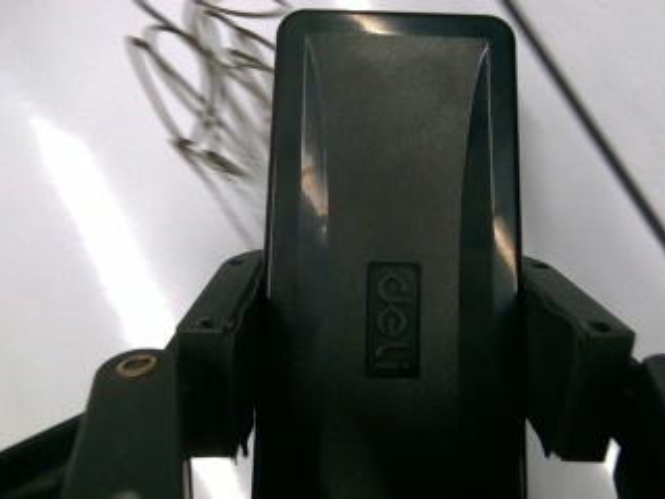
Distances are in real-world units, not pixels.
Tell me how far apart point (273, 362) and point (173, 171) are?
67mm

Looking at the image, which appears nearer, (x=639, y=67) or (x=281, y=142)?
(x=281, y=142)

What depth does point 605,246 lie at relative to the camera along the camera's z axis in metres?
0.115

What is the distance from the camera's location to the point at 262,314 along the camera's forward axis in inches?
2.94

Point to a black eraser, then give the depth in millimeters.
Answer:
(393, 240), 75 millimeters

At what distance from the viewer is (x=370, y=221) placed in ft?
0.247

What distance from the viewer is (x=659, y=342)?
0.112m

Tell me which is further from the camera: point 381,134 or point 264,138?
point 264,138

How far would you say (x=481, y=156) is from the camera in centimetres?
7.7

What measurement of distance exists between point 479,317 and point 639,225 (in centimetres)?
7.3

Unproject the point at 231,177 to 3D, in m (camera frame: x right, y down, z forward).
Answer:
(-0.026, -0.019, 0.117)

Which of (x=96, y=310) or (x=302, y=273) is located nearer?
(x=302, y=273)

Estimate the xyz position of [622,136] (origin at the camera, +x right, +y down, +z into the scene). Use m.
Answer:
(0.080, -0.031, 0.123)

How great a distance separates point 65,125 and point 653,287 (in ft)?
0.522

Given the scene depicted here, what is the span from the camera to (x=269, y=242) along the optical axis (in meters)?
0.077

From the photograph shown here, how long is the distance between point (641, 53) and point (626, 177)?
3.9 cm

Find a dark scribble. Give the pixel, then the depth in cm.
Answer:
[208,115], 12.0 cm

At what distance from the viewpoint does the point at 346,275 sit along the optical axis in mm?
74

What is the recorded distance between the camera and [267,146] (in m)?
0.118
